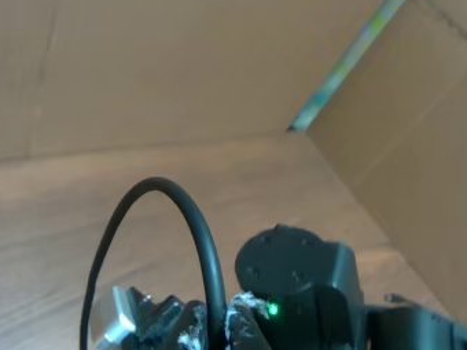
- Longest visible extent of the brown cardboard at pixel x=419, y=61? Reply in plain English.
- 42.3 cm or so.
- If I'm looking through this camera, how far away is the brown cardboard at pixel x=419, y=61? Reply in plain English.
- It's roughly 99.6 cm from the lens.
